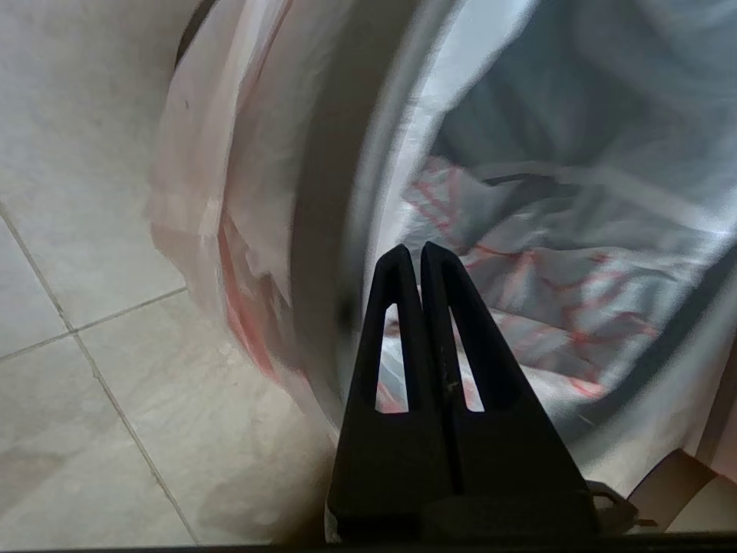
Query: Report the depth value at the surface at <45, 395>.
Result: approx. 39 cm
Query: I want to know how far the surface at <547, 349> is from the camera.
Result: approx. 25 cm
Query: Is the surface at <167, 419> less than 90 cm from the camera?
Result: yes
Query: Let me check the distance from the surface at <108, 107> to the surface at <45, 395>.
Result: approx. 22 cm
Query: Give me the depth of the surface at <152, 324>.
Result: approx. 41 cm
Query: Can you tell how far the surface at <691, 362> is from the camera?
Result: approx. 23 cm
